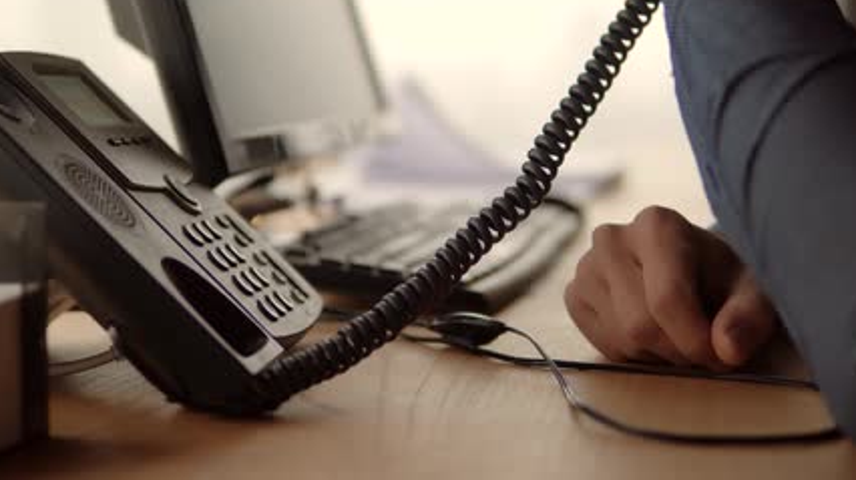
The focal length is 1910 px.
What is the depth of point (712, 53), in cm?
116.4
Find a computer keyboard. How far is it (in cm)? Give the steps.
Pixel: (418, 240)
Opposite edges: (286, 256), (575, 235)
Size in the image = √((575 − 286)² + (256 − 235)²) = 290 px
True size ≈ 24.2 cm
Distance = focal length × true size ÷ size in the image = 1910 × 24.2 ÷ 290 = 159.4 cm
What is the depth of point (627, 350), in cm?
128.7
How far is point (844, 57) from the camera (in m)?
1.137
